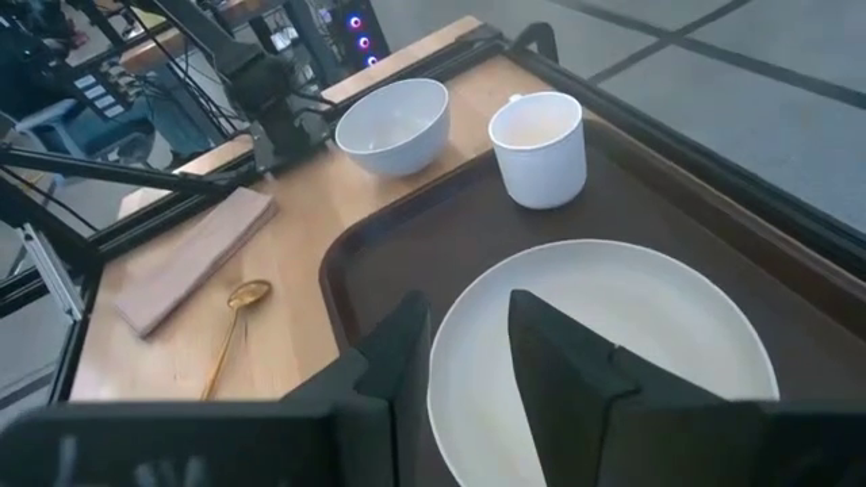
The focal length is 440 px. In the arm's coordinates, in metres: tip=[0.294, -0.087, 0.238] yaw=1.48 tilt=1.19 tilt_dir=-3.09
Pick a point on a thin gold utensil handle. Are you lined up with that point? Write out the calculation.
Thin gold utensil handle: pixel (226, 342)
Going straight down, the gripper lands: below the picture
Error right in the picture ≈ -0.327 m
Error up in the picture ≈ 0.197 m
Picture right, in the arm's axes = (cos(yaw), sin(yaw)) = (cos(1.48), sin(1.48)) = (0.091, 0.996)
Picture up, in the arm's axes = (-sin(yaw), cos(yaw)) = (-0.996, 0.091)
Move = error right × picture right + error up × picture up = -0.327 × (0.091, 0.996) + 0.197 × (-0.996, 0.091) = (-0.226, -0.308) m
Target = tip + move = (0.294, -0.087) + (-0.226, -0.308) = (0.068, -0.395) m
Length of the move = √((-0.226)² + (-0.308)²) = 0.382 m
Lined up (within 0.02 m)? 0.382 ≥ 0.02, so no
